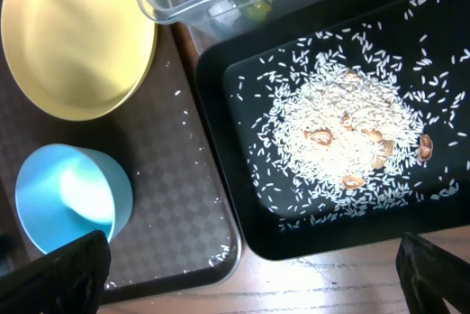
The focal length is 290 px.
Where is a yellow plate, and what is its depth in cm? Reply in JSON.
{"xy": [78, 33], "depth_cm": 30.8}
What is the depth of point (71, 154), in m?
0.313
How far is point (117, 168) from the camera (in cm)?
31.0
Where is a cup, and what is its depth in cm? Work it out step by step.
Pixel: (75, 199)
Edges: (16, 204), (129, 183)
Size in the image = sqrt((129 - 16)**2 + (204 - 183)**2) = 115 px
Real size ~ 12.2 cm
Depth = focal length * real size / size in the image = 290 * 12.2 / 115 = 30.8 cm
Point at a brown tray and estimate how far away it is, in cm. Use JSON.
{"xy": [176, 236], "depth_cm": 31.0}
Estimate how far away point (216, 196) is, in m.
0.292
